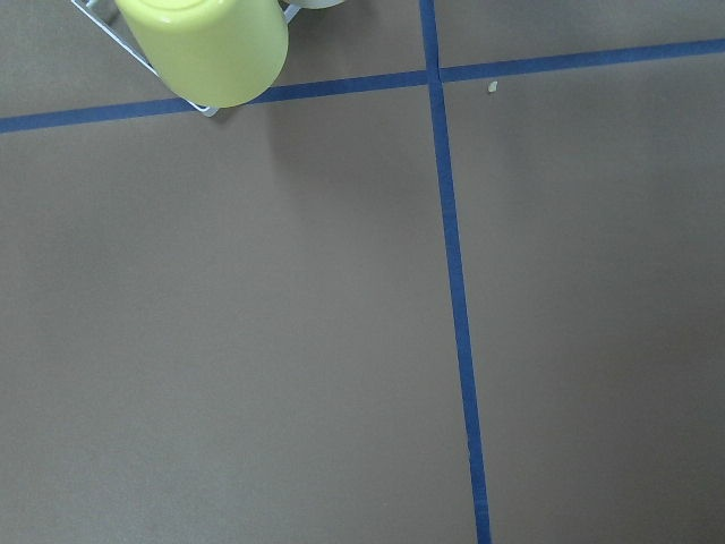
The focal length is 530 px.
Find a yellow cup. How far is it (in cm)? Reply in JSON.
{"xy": [218, 51], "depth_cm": 23.0}
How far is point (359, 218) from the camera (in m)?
0.367
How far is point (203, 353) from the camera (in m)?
0.369
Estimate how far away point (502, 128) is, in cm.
36.5
